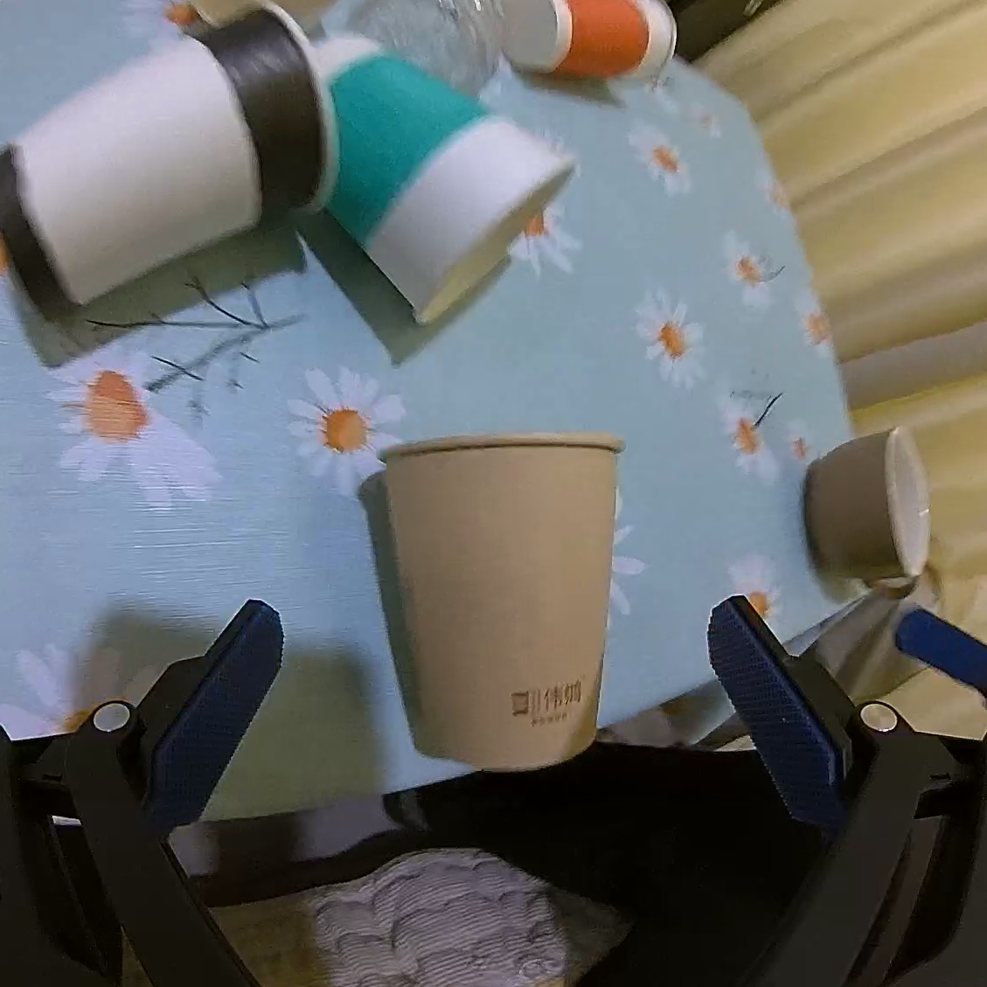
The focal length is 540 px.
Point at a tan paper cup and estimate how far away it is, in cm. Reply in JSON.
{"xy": [500, 524], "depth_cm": 12.4}
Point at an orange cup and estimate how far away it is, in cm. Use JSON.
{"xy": [564, 30], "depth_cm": 22.3}
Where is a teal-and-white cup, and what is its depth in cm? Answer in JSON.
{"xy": [437, 188], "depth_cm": 13.5}
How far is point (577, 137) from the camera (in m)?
0.271
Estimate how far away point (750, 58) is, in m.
0.841
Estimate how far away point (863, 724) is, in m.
0.064
